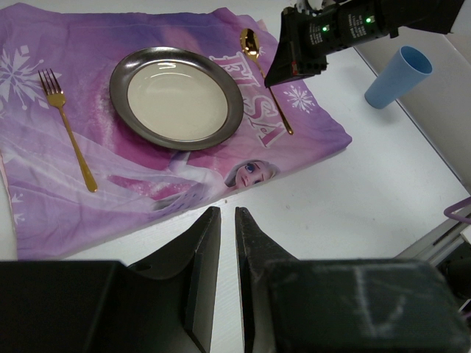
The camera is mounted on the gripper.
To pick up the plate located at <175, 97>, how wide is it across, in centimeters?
~22.1 cm.
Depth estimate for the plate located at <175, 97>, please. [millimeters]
~500 mm.
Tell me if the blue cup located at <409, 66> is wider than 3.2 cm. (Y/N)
Y.
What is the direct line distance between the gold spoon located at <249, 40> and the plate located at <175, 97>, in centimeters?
~16.8 cm.
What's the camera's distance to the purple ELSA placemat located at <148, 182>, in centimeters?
~41.1 cm.
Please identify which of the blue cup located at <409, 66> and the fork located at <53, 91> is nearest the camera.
The fork.
